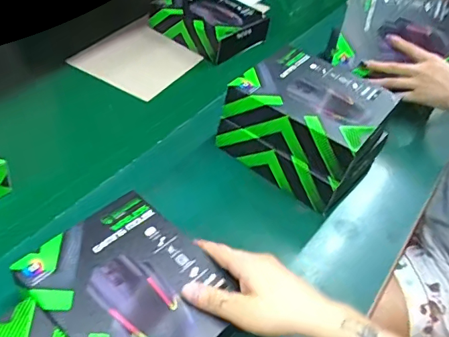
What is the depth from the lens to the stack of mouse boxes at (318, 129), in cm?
62.9
